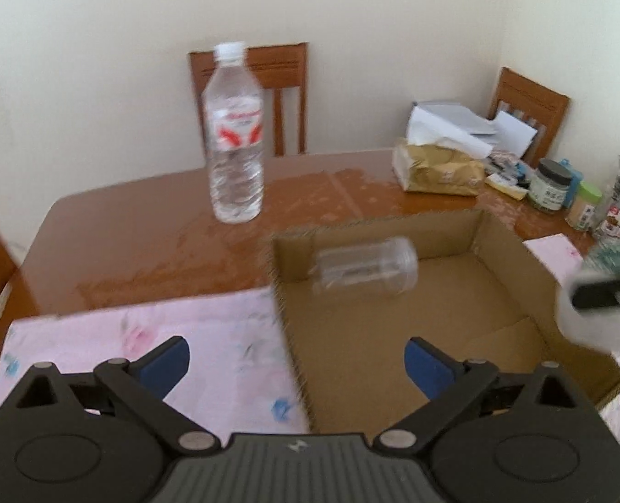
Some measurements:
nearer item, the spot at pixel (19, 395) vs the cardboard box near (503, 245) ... the spot at pixel (19, 395)
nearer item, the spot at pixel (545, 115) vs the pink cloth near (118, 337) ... the pink cloth near (118, 337)
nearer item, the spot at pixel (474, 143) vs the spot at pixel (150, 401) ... the spot at pixel (150, 401)
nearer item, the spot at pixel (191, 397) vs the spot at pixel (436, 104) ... the spot at pixel (191, 397)
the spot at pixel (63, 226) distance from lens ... 41.2 cm
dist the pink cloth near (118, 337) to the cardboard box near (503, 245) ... 39.9 cm
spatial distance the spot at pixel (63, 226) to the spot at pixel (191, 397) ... 35.8 cm
